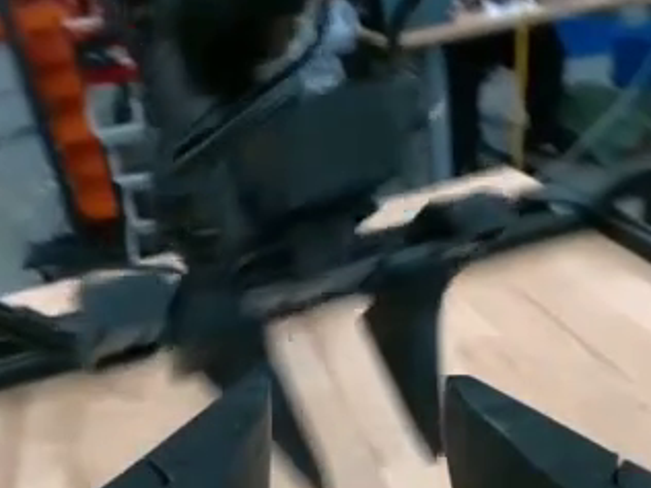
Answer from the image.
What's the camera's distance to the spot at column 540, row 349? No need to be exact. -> 50 cm.
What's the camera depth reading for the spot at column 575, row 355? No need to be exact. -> 49 cm.
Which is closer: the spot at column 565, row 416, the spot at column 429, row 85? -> The spot at column 565, row 416.
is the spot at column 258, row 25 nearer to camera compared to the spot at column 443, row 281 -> Yes.
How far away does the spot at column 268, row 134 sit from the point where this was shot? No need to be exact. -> 23 cm.
